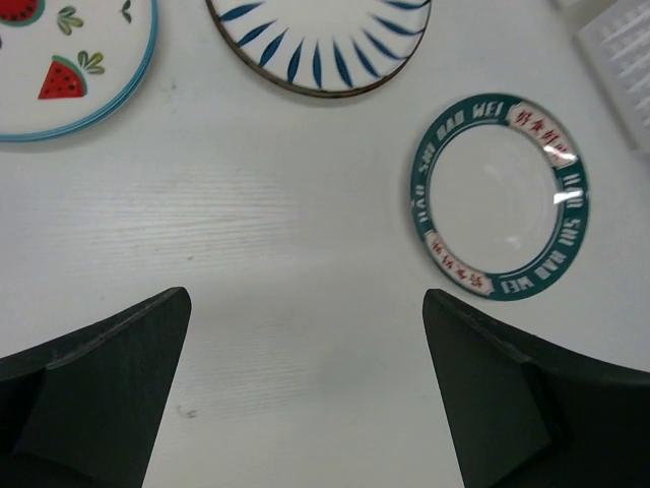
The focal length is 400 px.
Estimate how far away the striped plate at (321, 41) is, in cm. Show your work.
Physical size ~ 16.2 cm
Opposite edges: (232, 48), (415, 48)
Apparent size = 415 - 232 = 183 px
Distance = focal length * physical size / apparent size = 400 * 16.2 / 183 = 35.4 cm
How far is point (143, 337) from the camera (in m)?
0.11
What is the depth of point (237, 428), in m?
0.33
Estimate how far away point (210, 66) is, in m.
0.33
